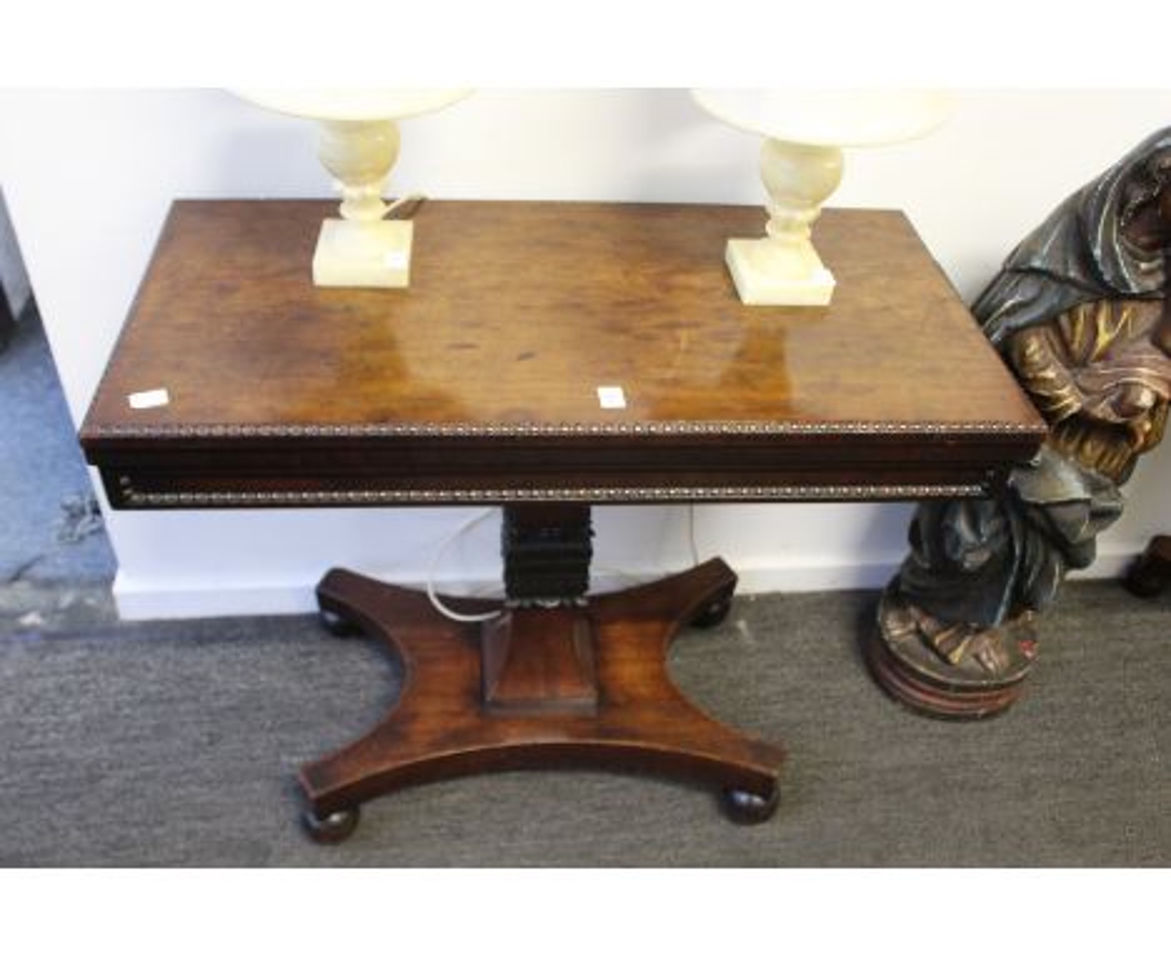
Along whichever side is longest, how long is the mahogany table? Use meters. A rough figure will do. 0.9
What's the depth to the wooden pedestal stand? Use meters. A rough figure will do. 1.9
